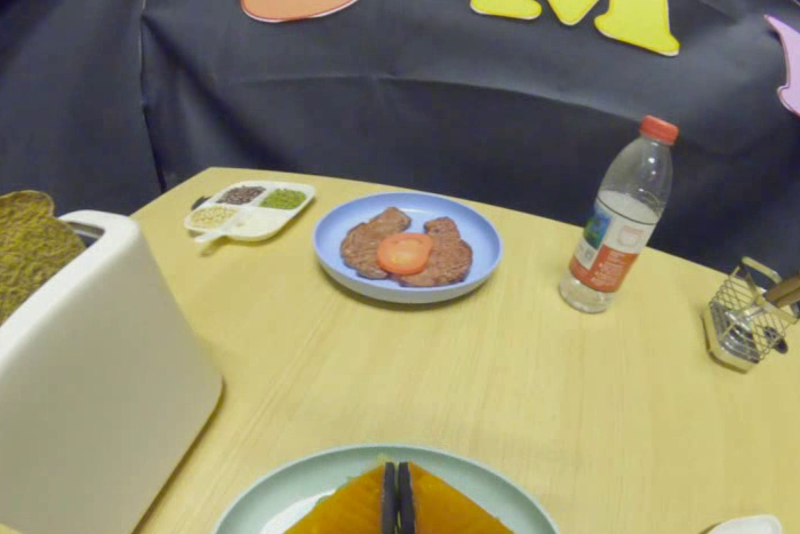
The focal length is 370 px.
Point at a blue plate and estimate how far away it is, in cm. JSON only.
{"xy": [423, 206], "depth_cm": 46.2}
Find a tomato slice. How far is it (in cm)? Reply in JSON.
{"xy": [402, 252], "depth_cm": 37.5}
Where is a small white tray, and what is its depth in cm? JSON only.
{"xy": [265, 220], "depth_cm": 42.7}
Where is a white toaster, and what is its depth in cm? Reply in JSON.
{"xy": [108, 374], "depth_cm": 13.0}
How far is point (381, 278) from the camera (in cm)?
36.9
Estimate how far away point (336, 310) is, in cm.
34.3
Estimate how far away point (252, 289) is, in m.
0.356
